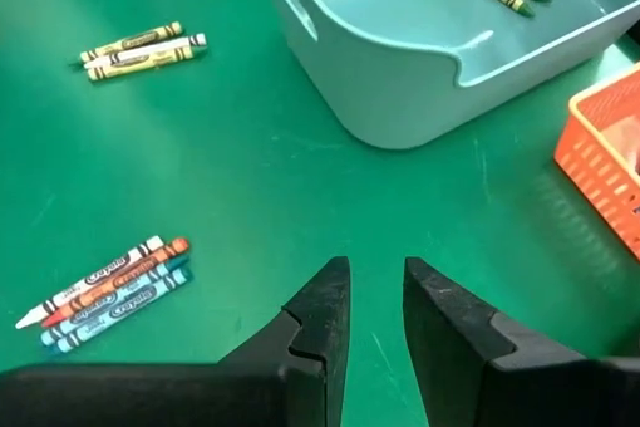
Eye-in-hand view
For the blue crayon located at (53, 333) to be centred across the width of the image, it must move to the right.
best vertical move in the frame to get away from the blue crayon: up
